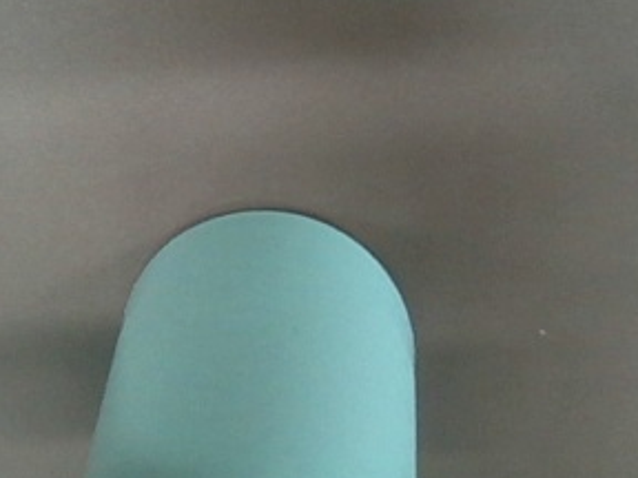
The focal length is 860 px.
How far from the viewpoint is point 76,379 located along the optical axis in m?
0.208

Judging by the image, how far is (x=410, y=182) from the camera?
0.606 feet

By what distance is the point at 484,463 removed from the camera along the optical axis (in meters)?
0.216

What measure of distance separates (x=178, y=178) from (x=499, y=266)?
7.4cm

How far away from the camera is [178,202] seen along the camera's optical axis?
0.616 ft

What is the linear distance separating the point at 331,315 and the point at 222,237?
31mm

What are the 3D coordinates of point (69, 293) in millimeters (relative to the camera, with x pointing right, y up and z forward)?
(-58, -13, 198)

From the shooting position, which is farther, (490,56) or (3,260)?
(3,260)

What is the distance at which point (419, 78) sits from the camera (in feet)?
0.575

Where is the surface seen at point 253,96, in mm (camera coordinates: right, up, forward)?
(-14, 30, 178)

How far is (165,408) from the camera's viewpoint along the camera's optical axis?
5.73 inches

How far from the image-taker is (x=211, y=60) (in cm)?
17.5

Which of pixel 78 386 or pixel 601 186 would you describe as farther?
pixel 78 386

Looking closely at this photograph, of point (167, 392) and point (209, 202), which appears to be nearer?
point (167, 392)

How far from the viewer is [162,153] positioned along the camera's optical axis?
0.183 metres

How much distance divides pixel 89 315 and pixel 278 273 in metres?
0.053

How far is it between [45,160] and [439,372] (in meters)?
0.103

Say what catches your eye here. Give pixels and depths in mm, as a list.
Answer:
- pale green cup [253,401]: 145 mm
